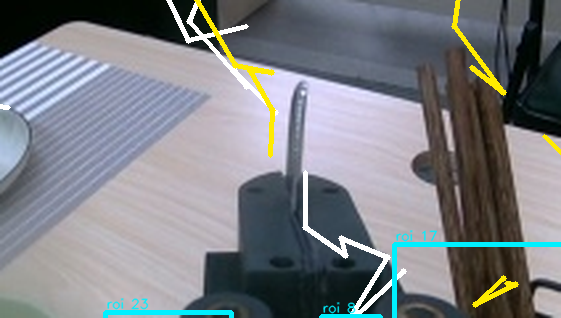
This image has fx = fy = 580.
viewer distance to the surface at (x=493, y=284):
20.9 centimetres
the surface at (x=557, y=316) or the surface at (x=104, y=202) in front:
the surface at (x=557, y=316)
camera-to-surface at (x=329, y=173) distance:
49.7 centimetres
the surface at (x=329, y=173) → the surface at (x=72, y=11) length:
168.0 centimetres
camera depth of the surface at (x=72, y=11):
191.4 centimetres
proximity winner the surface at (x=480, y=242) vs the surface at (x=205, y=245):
the surface at (x=480, y=242)
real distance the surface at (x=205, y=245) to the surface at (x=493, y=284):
26.5 centimetres
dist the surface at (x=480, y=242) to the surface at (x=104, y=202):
35.1 centimetres
